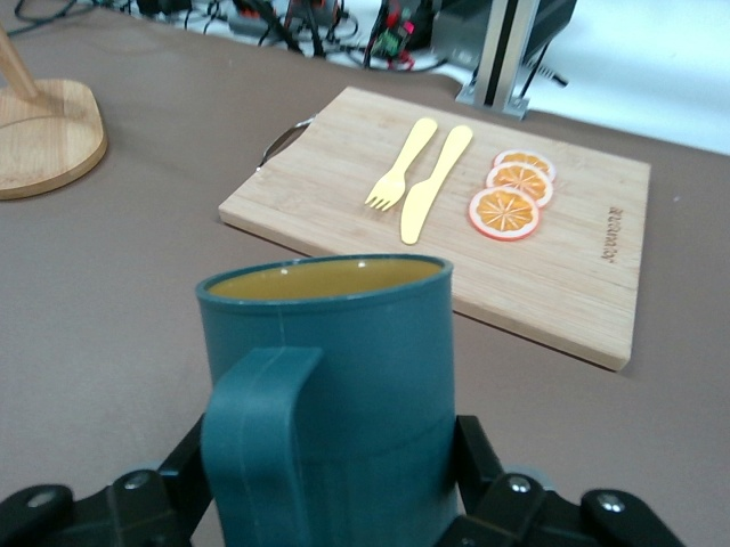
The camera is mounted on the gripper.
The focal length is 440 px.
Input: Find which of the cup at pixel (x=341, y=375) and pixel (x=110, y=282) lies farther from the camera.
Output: pixel (x=110, y=282)
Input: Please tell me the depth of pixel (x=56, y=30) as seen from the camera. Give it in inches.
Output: 25.3 in
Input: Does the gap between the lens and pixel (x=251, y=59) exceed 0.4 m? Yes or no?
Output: yes
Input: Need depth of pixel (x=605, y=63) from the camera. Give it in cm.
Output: 62.1 cm
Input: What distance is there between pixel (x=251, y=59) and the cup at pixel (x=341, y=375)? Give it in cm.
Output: 59.6 cm
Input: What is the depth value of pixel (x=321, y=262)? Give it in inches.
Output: 6.7 in
